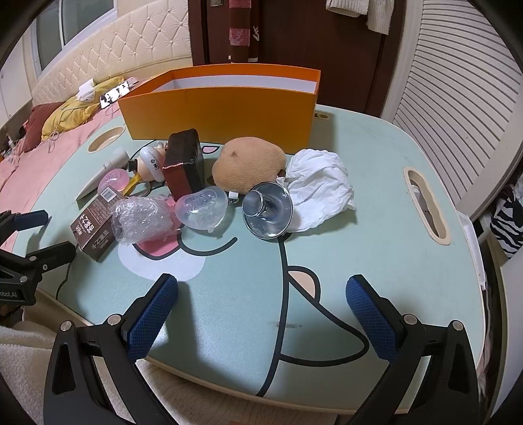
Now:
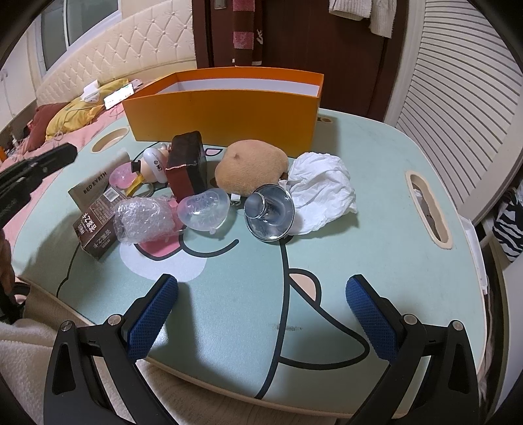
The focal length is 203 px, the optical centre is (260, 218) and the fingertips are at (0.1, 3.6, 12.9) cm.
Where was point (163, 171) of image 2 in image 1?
[160, 170]
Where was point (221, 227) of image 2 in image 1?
[219, 225]
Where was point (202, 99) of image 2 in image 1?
[198, 96]
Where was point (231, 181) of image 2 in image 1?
[228, 179]
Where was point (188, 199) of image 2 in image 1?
[186, 198]
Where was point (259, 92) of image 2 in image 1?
[256, 88]
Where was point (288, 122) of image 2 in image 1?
[284, 119]
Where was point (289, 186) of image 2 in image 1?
[287, 183]
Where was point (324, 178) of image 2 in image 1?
[321, 175]
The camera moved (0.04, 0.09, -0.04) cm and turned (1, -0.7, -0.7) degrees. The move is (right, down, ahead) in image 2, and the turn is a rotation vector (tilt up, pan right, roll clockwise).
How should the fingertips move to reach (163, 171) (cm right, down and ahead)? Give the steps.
In image 1: (160, 170)
Lens distortion: too large to triangulate
Depth by eye ≈ 15.5 cm
Right of the camera ≈ -8.3 cm
Down from the camera ≈ -4.1 cm
Offset = (right, down, depth) − fingertips = (-8.3, -4.1, 15.5) − (0.1, 3.6, 12.9) = (-8.4, -7.7, 2.6) cm
If I closed now, would that point be between the fingertips? no
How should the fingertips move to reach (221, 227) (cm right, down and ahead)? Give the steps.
In image 1: (219, 225)
Lens distortion: small
Without the rotation = (219, 225) rotated by (-1, 0.7, 0.7) degrees = (221, 228)
Disparity in y = 228 − 227 = 1 px, too small to triangulate
Depth by eye ≈ 14.3 cm
Right of the camera = (x − centre x) × depth / focal length = (221 − 260) × 14.3 / 203 = -2.7 cm
Down from the camera = (y − centre y) × depth / focal length = (227 − 218) × 14.3 / 203 = 0.6 cm
Offset = (right, down, depth) − fingertips = (-2.7, 0.6, 14.3) − (0.1, 3.6, 12.9) = (-2.8, -3.0, 1.4) cm
If I closed now, would that point be between the fingertips? no
